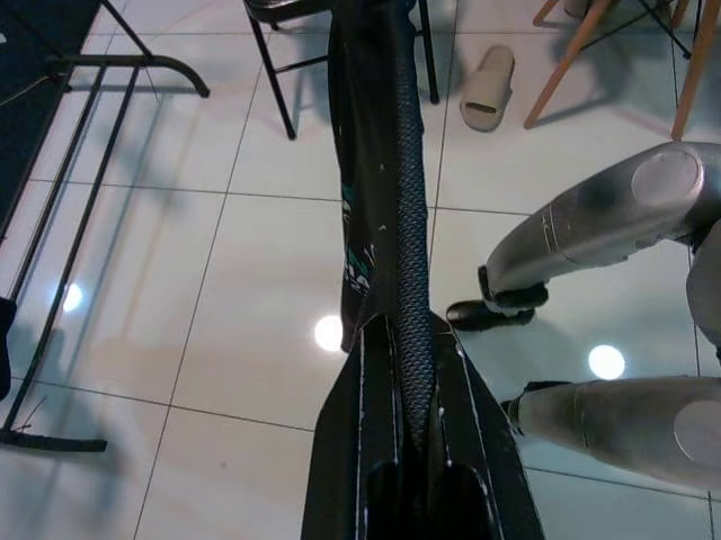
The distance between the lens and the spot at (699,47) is 83.6 centimeters.
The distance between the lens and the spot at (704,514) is 79.5 centimeters.
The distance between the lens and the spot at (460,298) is 98.4 centimeters.
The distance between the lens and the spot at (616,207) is 41.8 centimeters.
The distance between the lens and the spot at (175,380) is 102.0 centimeters.
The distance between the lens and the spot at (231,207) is 114.0 centimeters.
